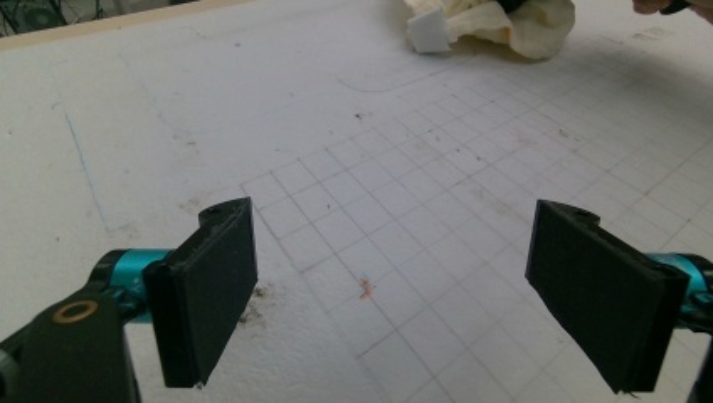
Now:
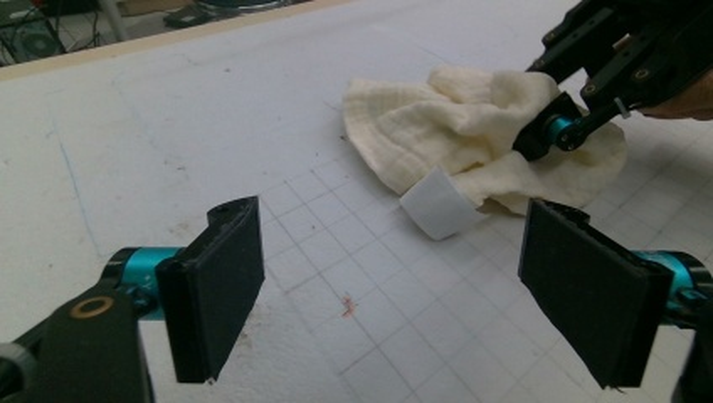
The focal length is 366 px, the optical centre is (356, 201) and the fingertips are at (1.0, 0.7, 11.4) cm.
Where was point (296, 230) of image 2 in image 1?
[311, 209]
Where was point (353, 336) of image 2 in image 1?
[372, 319]
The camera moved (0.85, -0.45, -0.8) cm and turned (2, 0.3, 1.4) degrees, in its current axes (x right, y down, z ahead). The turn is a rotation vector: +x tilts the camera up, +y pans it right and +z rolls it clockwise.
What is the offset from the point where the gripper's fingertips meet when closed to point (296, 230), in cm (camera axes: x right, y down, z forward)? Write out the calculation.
Match in image 1: (311, 209)
Lens distortion: small
Without the rotation = (311, 209) rotated by (-2, -0.3, -1.4) degrees = (309, 223)
Parallax in x = 309 - 296 = 13 px
Pixels from centre = 309 - 356 = -47 px
Depth = (focal length * move right - pixels from centre * move ahead) / parallax = (366 * 0.85 - (-47) * (-0.8)) / 13 = (311.1 - 37.6) / 13 = 273.5 / 13 = 21.0 cm
Right of the camera = (x - centre x) * depth / focal length = (296 - 356) * 21.0 / 366 = -3.4 cm
Down from the camera = (y - centre y) * depth / focal length = (230 - 201) * 21.0 / 366 = 1.7 cm
From the fingertips = (right, down, depth) - fingertips = (-3.4, 1.7, 21.0) - (1.0, 0.7, 11.4) = (-4.4, 1.0, 9.6) cm
If I closed now, would that point be between the fingertips? no
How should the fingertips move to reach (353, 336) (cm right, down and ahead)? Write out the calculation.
Match in image 1: (372, 319)
Lens distortion: small
Without the rotation = (372, 319) rotated by (-2, -0.3, -1.4) degrees = (373, 333)
Parallax in x = 373 - 353 = 20 px
Pixels from centre = 373 - 356 = 17 px
Depth = (focal length * move right - pixels from centre * move ahead) / parallax = (366 * 0.85 - 17 * (-0.8)) / 20 = (311.1 - (-13.6)) / 20 = 324.7 / 20 = 16.2 cm
Right of the camera = (x - centre x) * depth / focal length = (353 - 356) * 16.2 / 366 = -0.1 cm
Down from the camera = (y - centre y) * depth / focal length = (336 - 201) * 16.2 / 366 = 6.0 cm
From the fingertips = (right, down, depth) - fingertips = (-0.1, 6.0, 16.2) - (1.0, 0.7, 11.4) = (-1.1, 5.3, 4.8) cm
If I closed now, would that point be between the fingertips? no
